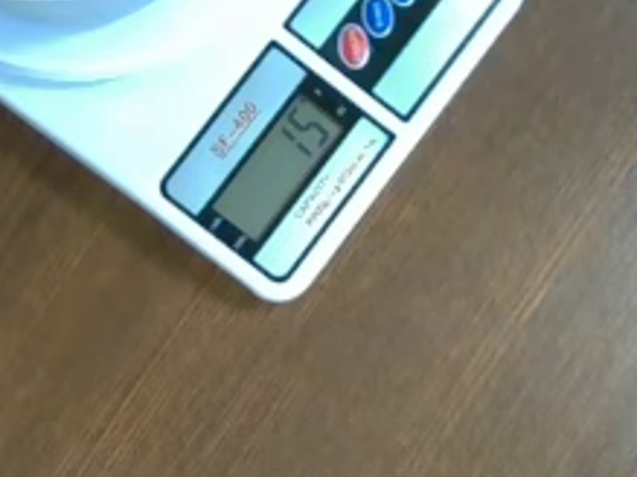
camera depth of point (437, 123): 36 cm.
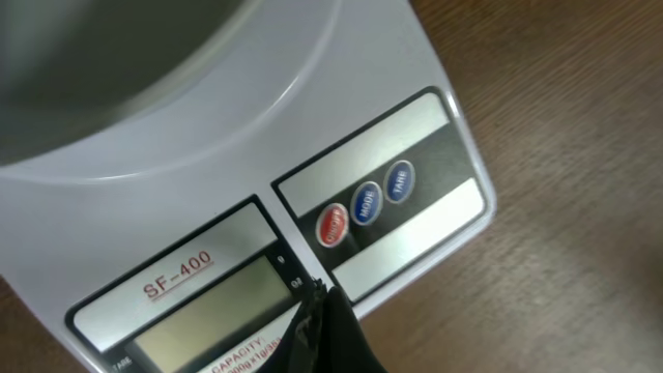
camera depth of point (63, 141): 9 cm.
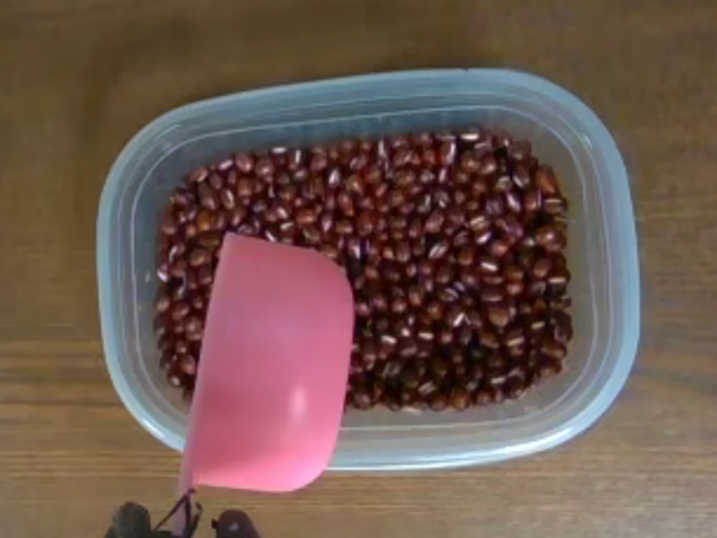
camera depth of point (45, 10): 32 cm.
